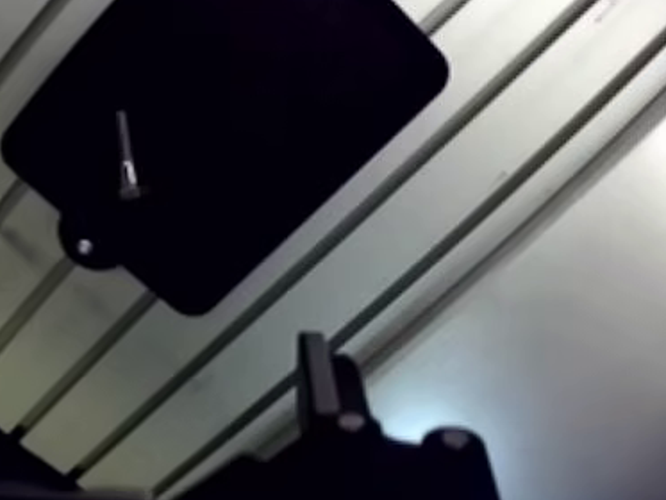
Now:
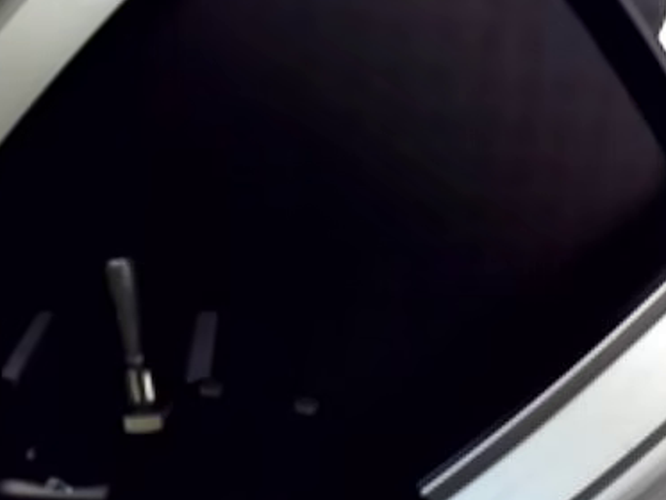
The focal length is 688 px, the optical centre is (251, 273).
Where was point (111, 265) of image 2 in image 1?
[117, 114]
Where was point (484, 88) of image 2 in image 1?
[297, 23]
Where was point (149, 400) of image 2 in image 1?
[133, 182]
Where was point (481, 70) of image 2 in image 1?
[295, 15]
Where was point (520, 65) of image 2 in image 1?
[316, 11]
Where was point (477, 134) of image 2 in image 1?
[296, 47]
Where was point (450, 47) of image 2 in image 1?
[278, 5]
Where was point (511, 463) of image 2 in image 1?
[350, 245]
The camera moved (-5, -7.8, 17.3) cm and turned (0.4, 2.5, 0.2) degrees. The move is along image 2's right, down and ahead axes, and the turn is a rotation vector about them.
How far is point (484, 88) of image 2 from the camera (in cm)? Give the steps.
In image 1: (297, 23)
Lens distortion: too large to triangulate
Depth ≈ 16.1 cm
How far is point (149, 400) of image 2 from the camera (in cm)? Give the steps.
In image 1: (133, 182)
Lens distortion: small
Without the rotation = (133, 182) rotated by (-0.4, -2.5, -0.2) degrees = (102, 187)
Shift in y = 187 - 400 = -213 px
Pixels from centre = 187 - 273 = -86 px
Depth = (focal length · move down - pixels from centre · move ahead) / shift = (688 · (-7.8) - (-86) · 17.3) / (-213) = (-5366.4 - (-1487.8)) / (-213) = -3878.6 / (-213) = 18.2 cm
